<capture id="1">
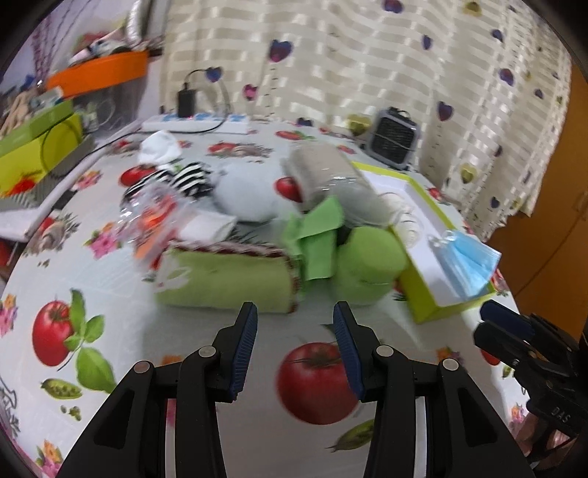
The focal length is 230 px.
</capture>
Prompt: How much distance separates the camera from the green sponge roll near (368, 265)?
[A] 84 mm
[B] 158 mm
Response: B

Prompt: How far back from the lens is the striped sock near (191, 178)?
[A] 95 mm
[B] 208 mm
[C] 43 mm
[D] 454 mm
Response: B

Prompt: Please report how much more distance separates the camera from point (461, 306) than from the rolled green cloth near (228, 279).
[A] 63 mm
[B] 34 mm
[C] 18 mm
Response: B

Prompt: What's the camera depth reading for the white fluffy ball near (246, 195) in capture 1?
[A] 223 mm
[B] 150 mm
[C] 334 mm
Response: A

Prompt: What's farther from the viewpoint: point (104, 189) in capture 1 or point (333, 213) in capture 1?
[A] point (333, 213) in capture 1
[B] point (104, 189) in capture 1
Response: B

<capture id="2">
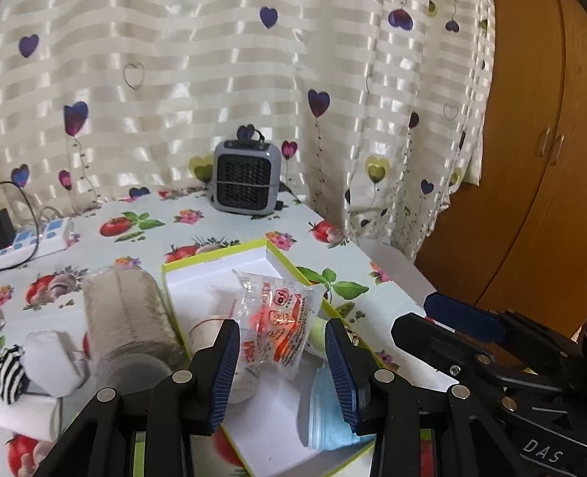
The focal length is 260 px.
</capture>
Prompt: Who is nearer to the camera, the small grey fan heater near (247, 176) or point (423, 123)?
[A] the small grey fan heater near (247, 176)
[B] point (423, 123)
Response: A

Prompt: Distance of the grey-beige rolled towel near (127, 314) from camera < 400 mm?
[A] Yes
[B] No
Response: A

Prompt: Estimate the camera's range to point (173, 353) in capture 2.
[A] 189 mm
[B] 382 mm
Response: A

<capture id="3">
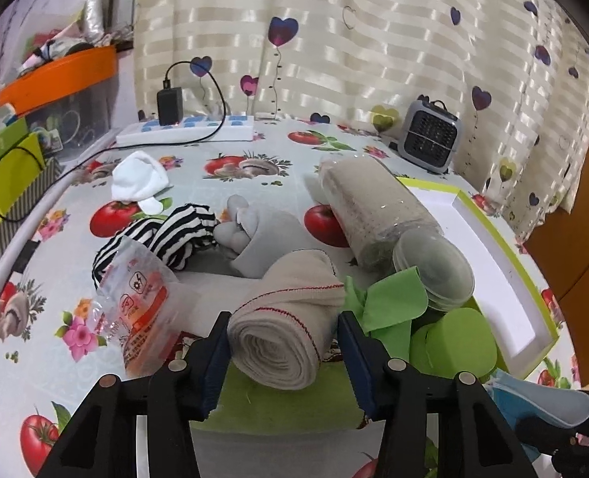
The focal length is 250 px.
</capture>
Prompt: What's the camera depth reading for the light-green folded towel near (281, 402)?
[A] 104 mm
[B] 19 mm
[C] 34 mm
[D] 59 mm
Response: A

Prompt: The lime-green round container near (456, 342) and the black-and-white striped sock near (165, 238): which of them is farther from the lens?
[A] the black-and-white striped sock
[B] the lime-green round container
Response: A

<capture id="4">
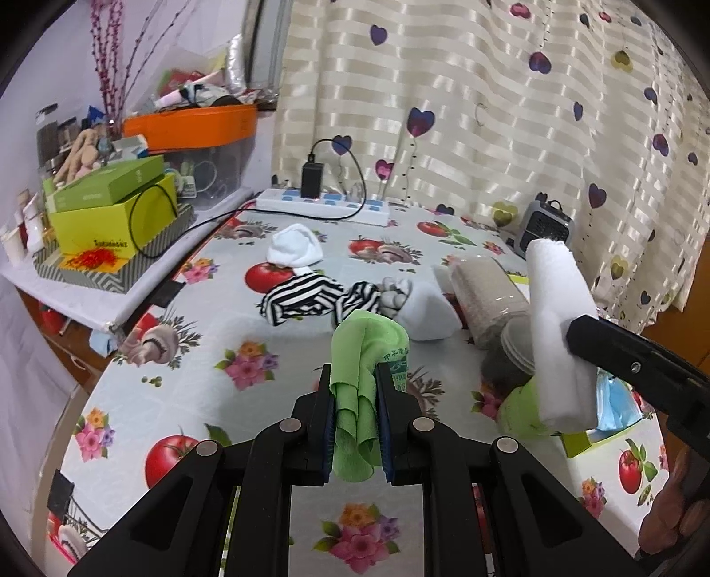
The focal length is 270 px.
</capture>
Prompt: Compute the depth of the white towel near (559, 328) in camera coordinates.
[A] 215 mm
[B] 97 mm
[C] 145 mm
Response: B

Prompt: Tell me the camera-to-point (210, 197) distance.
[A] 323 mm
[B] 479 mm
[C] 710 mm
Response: B

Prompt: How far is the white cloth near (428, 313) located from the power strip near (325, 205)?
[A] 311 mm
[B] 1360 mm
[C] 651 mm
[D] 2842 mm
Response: A

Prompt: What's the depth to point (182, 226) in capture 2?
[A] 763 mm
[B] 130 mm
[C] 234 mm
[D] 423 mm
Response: D

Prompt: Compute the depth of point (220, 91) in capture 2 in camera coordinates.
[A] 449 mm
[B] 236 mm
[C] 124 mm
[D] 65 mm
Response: A

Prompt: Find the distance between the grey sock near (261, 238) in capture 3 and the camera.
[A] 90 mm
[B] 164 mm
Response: B

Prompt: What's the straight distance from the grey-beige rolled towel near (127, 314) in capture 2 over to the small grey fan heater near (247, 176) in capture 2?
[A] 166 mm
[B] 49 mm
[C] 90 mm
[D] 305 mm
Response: D

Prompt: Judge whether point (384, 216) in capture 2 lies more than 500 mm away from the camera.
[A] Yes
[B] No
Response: A

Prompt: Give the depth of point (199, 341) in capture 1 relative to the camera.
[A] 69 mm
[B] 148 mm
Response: B

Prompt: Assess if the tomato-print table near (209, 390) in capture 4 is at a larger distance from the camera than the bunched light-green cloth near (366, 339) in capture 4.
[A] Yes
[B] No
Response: A

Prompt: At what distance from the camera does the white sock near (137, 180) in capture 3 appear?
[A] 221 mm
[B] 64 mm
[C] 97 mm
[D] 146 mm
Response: A

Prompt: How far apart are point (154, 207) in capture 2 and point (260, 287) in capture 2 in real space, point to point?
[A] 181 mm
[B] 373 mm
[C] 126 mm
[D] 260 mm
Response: B

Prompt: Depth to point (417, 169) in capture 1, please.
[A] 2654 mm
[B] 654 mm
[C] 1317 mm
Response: B

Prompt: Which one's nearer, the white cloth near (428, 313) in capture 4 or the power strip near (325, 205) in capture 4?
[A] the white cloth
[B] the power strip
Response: A

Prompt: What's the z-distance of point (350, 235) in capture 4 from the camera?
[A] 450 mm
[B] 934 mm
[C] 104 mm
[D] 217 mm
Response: A

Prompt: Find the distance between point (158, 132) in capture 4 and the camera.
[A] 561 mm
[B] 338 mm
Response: B

